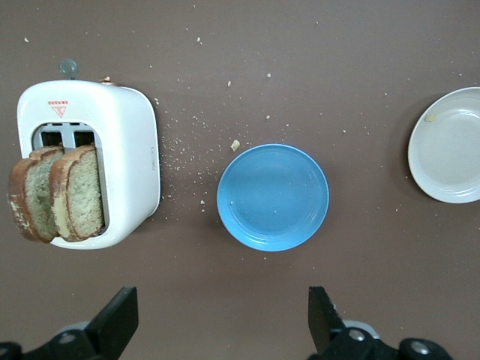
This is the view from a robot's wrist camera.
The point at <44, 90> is 0.16 m above the table.
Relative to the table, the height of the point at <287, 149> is 0.02 m.
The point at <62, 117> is 0.16 m above the table.
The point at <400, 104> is 0.00 m above the table.
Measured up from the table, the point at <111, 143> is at 0.16 m.
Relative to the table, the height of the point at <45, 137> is 0.15 m.
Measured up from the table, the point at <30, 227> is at 0.23 m.
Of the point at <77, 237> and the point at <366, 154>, the point at <77, 237> is higher.
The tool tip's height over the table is 0.37 m.
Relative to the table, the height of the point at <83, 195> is 0.19 m.
